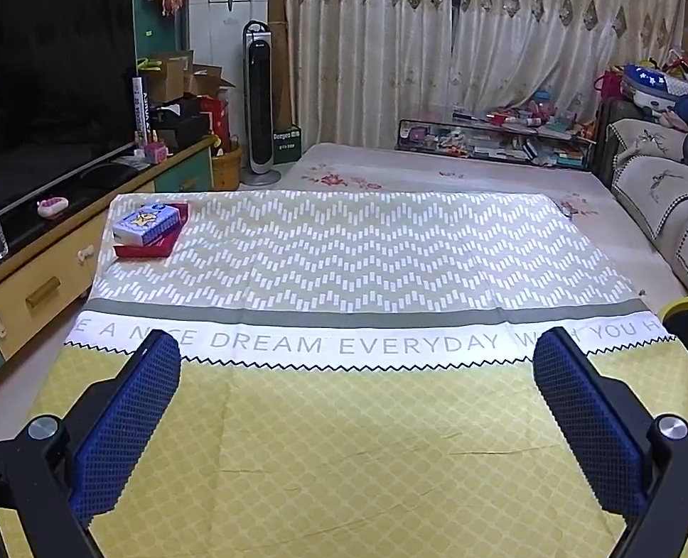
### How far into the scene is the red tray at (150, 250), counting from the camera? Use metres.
Roughly 0.46 m.

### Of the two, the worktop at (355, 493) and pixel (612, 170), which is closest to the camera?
The worktop at (355, 493).

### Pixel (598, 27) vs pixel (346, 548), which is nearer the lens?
Pixel (346, 548).

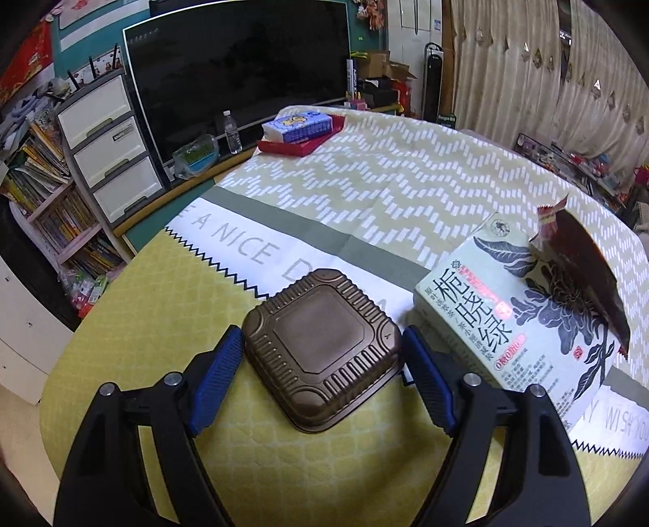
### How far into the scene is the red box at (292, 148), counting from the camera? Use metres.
Roughly 0.26 m.

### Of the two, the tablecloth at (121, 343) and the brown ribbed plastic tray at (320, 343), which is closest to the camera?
The brown ribbed plastic tray.

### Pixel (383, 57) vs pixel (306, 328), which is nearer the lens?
Pixel (306, 328).

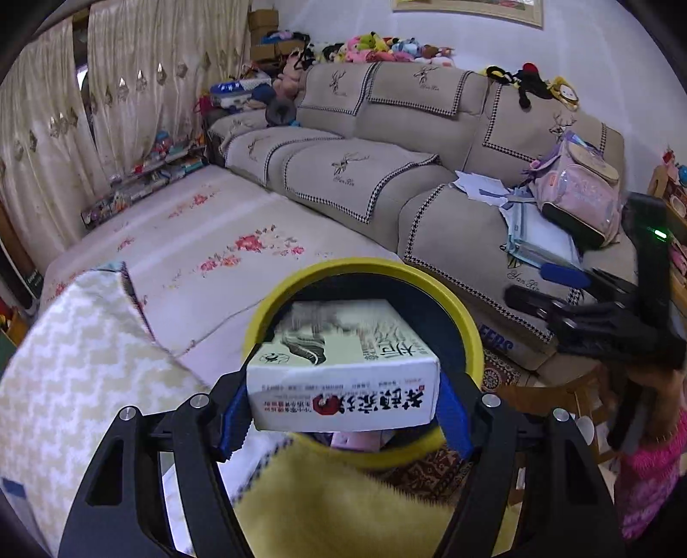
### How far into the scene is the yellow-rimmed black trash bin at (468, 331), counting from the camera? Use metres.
Roughly 0.25 m.

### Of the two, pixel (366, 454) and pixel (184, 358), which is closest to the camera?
Pixel (366, 454).

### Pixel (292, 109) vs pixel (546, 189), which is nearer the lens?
Pixel (546, 189).

